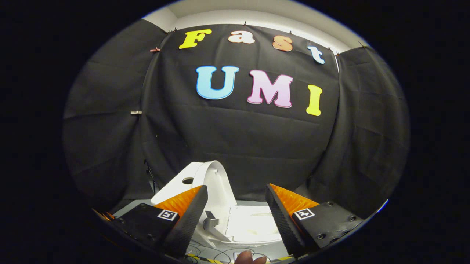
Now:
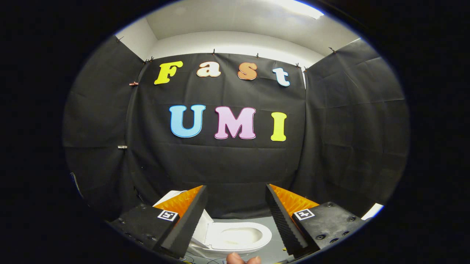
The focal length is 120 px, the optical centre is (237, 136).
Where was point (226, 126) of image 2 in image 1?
[261, 90]
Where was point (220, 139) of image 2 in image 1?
[253, 104]
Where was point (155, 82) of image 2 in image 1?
[180, 46]
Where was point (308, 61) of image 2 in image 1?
[338, 49]
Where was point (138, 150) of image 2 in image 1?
[155, 115]
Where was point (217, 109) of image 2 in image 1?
[252, 72]
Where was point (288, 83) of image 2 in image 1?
[323, 61]
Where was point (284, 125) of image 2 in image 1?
[320, 99]
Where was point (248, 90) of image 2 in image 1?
[284, 60]
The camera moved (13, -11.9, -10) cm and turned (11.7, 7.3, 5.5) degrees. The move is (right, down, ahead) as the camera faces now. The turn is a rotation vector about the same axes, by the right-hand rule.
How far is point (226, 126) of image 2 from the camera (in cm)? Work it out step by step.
Same point in image 1: (261, 90)
Lens distortion: too large to triangulate
Estimated depth ≈ 100.4 cm
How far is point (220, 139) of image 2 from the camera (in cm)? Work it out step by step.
Same point in image 1: (253, 104)
Lens distortion: too large to triangulate
Estimated depth ≈ 98.8 cm
